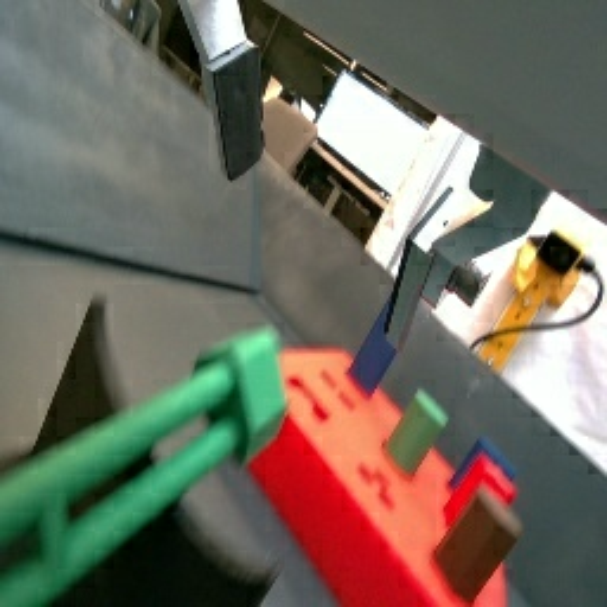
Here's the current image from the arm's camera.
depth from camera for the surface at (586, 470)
43.9 cm
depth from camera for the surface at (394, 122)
200.8 cm
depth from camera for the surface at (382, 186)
200.6 cm
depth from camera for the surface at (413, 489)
31.8 cm
